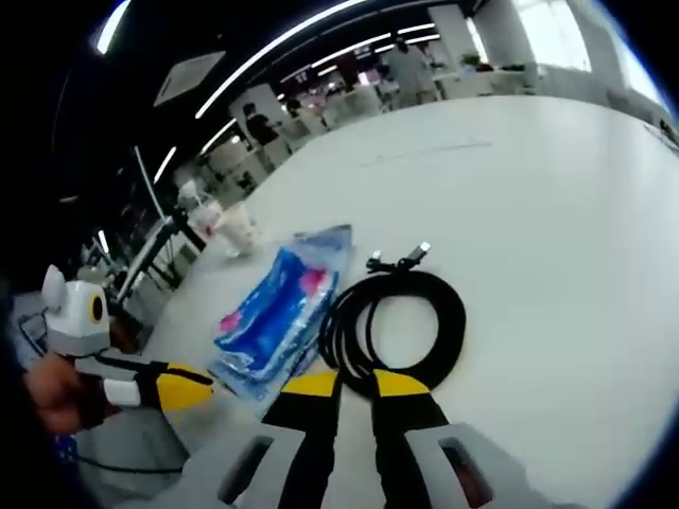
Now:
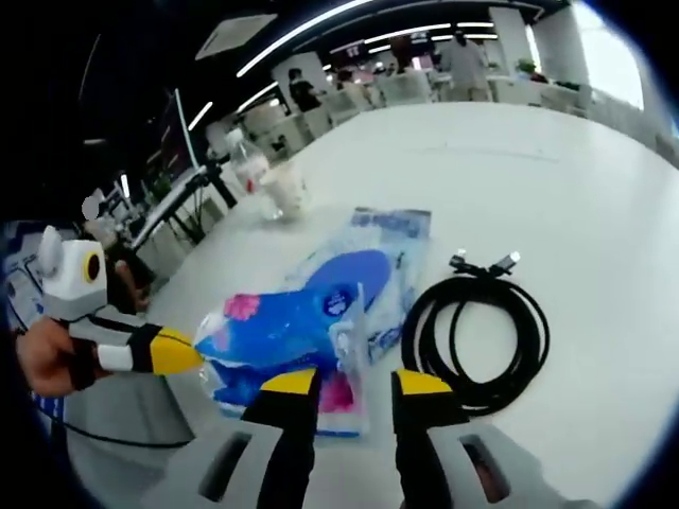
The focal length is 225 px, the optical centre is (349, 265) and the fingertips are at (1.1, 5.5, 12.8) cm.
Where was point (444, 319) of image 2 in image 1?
[362, 319]
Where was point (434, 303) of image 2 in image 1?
[352, 305]
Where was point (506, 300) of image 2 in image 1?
[422, 289]
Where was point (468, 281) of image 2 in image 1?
[384, 278]
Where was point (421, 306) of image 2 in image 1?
[340, 310]
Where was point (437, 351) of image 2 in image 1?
[360, 349]
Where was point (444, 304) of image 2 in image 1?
[364, 305]
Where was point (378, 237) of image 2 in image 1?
[311, 256]
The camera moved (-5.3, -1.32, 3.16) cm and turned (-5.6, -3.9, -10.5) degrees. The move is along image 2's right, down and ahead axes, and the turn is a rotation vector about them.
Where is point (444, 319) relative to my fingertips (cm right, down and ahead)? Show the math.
Same point in image 1: (362, 319)
Lens distortion: too large to triangulate
Estimated depth: about 16.1 cm
Right of the camera: about 7.3 cm
Down from the camera: about 4.2 cm
Offset = (right, down, depth) - fingertips = (7.3, 4.2, 16.1) - (1.1, 5.5, 12.8) = (6.2, -1.3, 3.3) cm
Between the fingers? no
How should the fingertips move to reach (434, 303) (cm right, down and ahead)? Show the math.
Same point in image 1: (352, 305)
Lens distortion: small
Without the rotation = (352, 305) rotated by (5.6, 3.9, 10.5) degrees = (362, 284)
Shift in x = 362 - 434 = -72 px
Pixels from centre = 362 - 349 = 13 px
Depth = (focal length * move right - pixels from centre * move ahead) / shift = (225 * (-5.3) - 13 * 3.16) / (-72) = (-1192.5 - 41.08) / (-72) = -1233.58 / (-72) = 17.1 cm
Right of the camera: about 6.8 cm
Down from the camera: about 3.1 cm
Offset = (right, down, depth) - fingertips = (6.8, 3.1, 17.1) - (1.1, 5.5, 12.8) = (5.7, -2.4, 4.3) cm
Between the fingers? no
